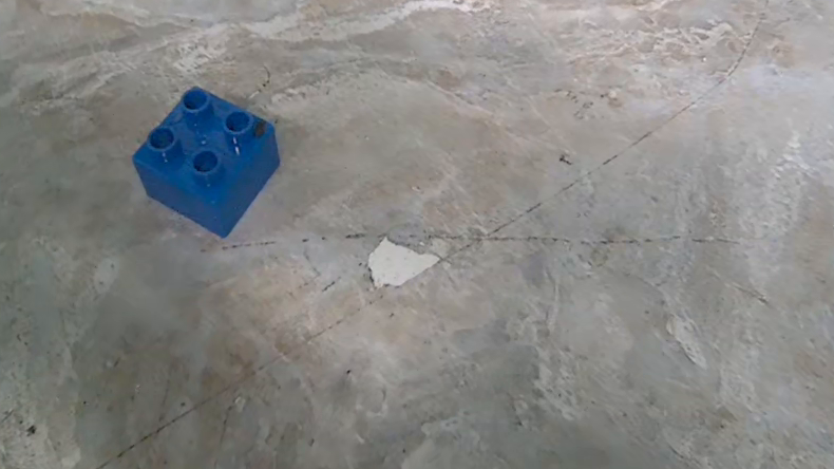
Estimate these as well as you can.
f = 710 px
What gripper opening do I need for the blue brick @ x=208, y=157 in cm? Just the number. 3.6
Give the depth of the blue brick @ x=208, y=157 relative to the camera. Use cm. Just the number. 21.4
